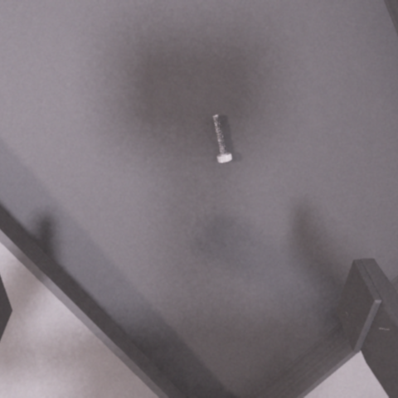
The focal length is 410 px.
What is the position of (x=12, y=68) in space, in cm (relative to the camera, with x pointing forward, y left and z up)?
(16.9, 7.9, 5.6)

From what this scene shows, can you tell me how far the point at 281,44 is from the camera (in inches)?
8.05

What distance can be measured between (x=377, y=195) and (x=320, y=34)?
100 mm

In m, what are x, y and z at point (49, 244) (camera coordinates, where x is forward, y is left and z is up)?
(0.194, 0.072, -0.022)

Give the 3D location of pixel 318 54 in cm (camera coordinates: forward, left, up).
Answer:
(21.2, -6.1, 7.4)

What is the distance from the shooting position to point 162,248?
0.701 feet

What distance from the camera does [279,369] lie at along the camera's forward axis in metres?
0.262

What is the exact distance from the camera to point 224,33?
0.194 m

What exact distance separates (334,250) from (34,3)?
205 millimetres

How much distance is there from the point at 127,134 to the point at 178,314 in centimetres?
10.4

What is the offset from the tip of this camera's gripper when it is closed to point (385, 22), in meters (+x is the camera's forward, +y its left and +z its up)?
(0.091, -0.105, 0.120)

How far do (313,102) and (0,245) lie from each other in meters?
0.174

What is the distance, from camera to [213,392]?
0.821 feet

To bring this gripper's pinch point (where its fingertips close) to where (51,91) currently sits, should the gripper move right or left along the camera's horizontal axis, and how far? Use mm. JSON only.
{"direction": "left", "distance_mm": 58}

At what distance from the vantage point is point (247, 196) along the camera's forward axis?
221 millimetres

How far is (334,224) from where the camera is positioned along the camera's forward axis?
0.802 feet

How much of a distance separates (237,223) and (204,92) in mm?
72

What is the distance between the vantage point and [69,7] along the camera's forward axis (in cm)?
17.0

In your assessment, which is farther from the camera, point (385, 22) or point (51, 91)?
point (385, 22)

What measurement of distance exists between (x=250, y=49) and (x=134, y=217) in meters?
0.100

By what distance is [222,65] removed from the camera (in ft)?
0.649
